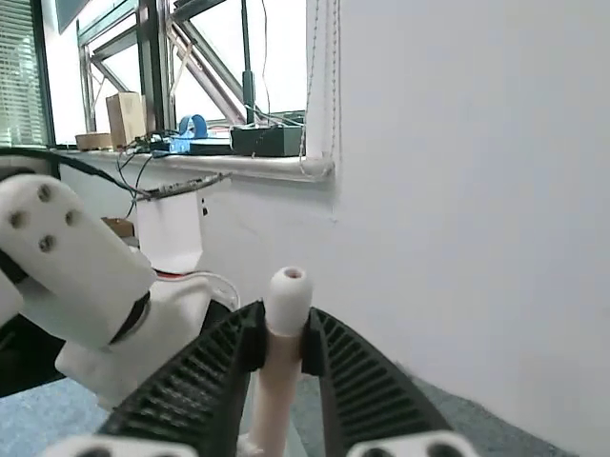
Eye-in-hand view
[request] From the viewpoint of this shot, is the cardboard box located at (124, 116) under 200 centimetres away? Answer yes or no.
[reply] Yes.
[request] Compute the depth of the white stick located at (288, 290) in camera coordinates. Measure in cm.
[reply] 11.5 centimetres.
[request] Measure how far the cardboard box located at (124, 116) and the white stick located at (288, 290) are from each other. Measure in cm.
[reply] 144.2 centimetres.
